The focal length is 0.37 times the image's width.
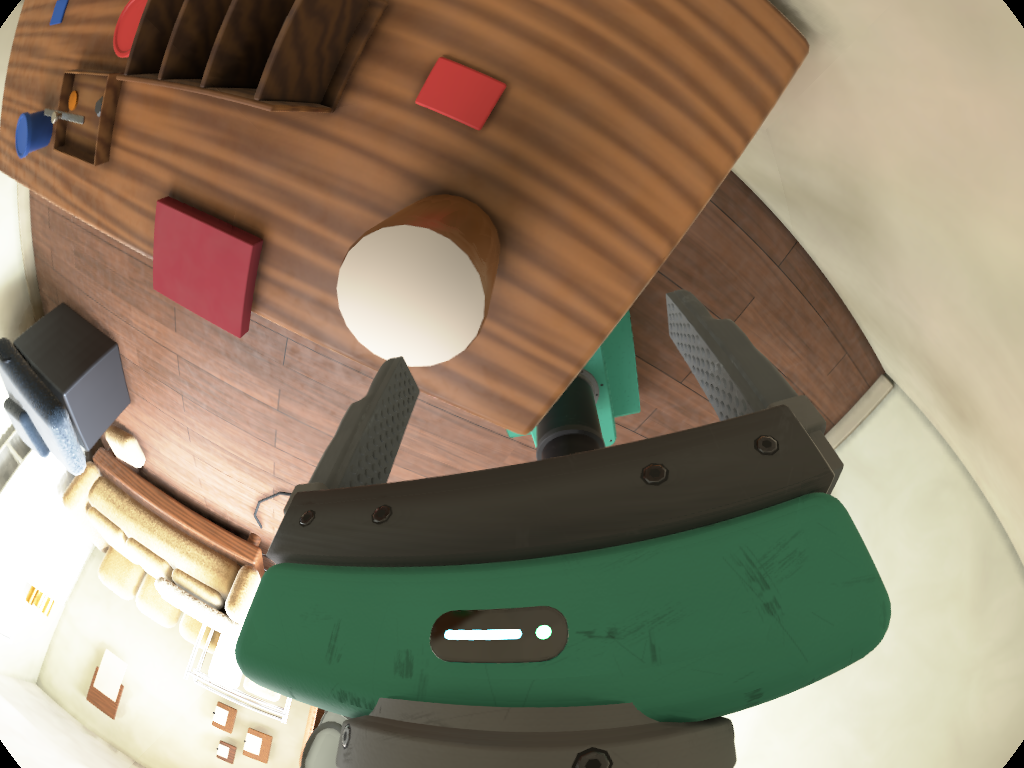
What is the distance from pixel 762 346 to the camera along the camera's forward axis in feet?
3.882

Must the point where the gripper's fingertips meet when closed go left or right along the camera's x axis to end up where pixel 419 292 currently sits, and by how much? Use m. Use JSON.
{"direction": "left", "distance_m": 0.064}

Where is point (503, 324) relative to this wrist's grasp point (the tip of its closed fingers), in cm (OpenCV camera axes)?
(-1.7, -4.0, 20.3)

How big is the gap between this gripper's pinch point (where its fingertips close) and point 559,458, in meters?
0.090

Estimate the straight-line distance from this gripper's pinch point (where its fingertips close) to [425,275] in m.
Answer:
0.096

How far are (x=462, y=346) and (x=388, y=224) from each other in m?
0.089

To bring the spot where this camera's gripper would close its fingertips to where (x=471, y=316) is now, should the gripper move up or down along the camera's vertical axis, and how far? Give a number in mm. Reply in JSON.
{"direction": "up", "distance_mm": 25}

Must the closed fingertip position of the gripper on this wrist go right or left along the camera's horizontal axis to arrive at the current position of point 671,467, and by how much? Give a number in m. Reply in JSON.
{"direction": "right", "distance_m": 0.017}

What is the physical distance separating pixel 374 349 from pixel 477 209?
139 millimetres

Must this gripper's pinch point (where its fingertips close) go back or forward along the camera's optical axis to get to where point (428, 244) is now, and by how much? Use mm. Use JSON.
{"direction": "forward", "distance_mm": 47}

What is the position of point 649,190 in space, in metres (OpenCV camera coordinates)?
(0.115, -0.162, 0.272)

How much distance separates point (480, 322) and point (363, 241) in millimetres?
87

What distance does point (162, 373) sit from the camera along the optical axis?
1.364m

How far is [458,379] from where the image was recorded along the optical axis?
0.395 m

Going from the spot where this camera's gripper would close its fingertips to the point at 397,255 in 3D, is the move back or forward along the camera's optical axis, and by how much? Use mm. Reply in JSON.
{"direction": "forward", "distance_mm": 51}

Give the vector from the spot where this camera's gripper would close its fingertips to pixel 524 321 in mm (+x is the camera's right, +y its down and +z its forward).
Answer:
(3, -43, 201)

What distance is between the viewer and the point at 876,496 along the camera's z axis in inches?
41.84

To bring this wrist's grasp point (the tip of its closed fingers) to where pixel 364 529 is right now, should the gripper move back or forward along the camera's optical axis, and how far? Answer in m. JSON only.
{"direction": "back", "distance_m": 0.087}

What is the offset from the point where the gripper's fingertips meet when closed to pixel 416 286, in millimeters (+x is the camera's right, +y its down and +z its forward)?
(-66, -42, 62)

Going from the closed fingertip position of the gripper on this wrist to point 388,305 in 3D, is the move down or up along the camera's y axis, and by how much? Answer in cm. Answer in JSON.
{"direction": "up", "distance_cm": 3.2}
